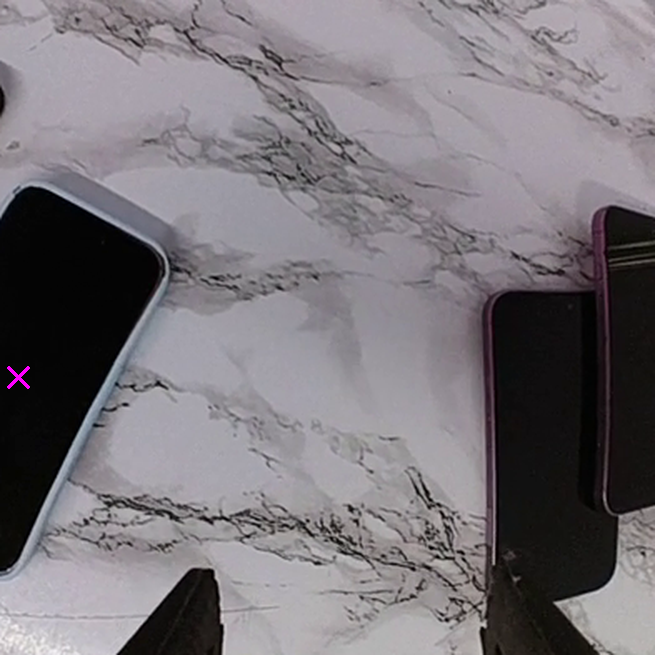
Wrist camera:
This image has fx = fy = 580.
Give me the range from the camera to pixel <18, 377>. about 0.19 m
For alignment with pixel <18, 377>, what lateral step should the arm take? left: 0.12 m
